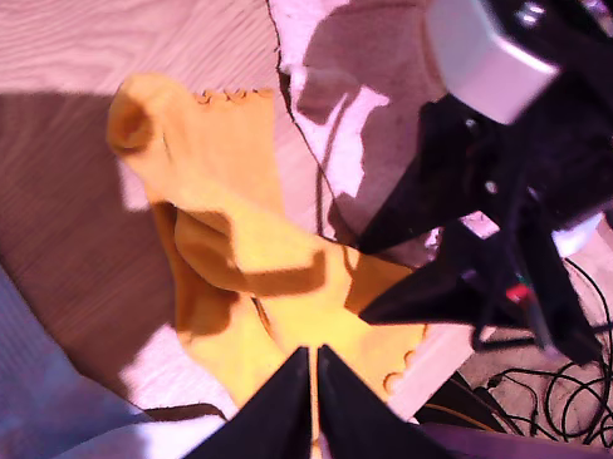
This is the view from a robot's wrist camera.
The spot at pixel (396, 231) is how far from the camera? Round it. 31 centimeters
From the camera, how far is the spot at pixel (175, 428)? Round it. 29 centimeters
How much extra distance from the camera does the spot at pixel (52, 401) have compared with the spot at pixel (552, 339)? Round it. 8 centimeters
Can you see whether the spot at pixel (79, 212) or the spot at pixel (273, 29) is farther from the camera? the spot at pixel (273, 29)
Can you tell how far the spot at pixel (408, 105) is from the camera? Round it. 34 centimeters
How far is the spot at pixel (79, 212) to the spot at pixel (552, 339)? Round it. 24 centimeters
Give the 3D distance separating the spot at pixel (175, 428) and the spot at pixel (396, 231). Round it. 15 centimeters
